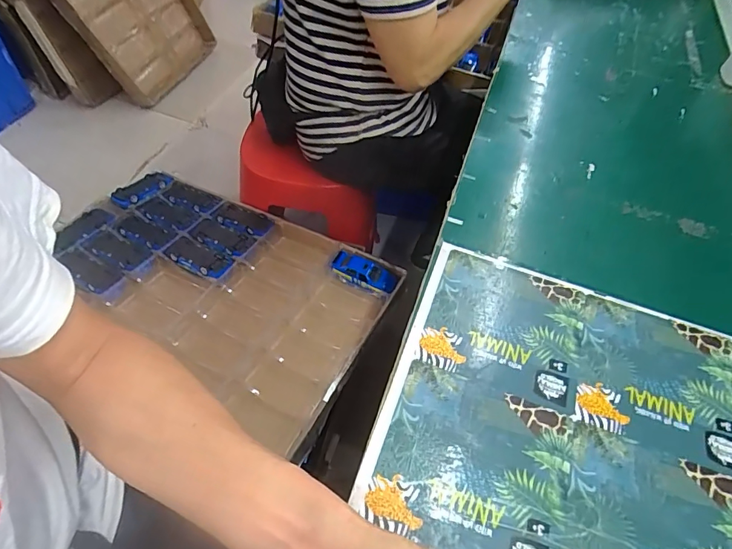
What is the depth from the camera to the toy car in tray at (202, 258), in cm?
87.0
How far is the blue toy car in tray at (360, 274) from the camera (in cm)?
86.5
